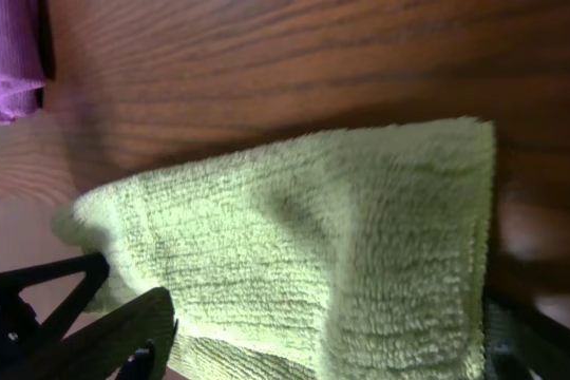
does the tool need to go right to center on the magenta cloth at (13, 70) nope
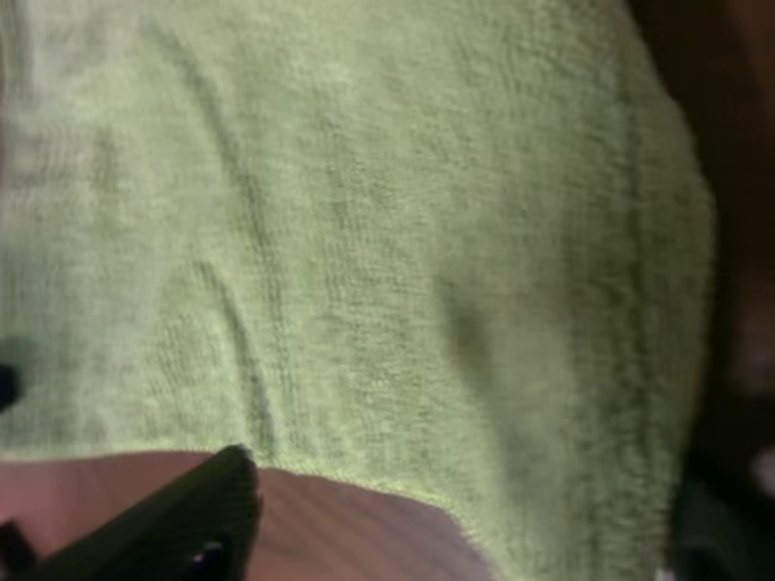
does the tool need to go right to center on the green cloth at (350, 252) nope
